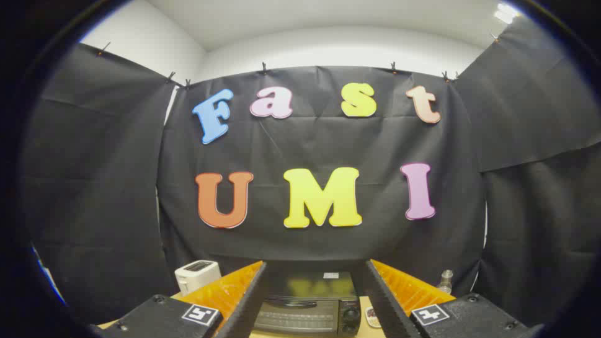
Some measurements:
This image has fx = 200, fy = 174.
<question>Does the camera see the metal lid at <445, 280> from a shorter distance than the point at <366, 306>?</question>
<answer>Yes</answer>
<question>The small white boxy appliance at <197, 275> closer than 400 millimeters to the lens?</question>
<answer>No</answer>
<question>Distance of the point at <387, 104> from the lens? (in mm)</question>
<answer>966 millimeters</answer>
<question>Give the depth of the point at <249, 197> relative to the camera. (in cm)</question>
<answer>90.0 centimeters</answer>
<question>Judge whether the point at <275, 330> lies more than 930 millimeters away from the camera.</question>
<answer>No</answer>
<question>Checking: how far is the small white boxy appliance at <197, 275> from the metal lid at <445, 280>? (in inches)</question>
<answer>35.4 inches</answer>
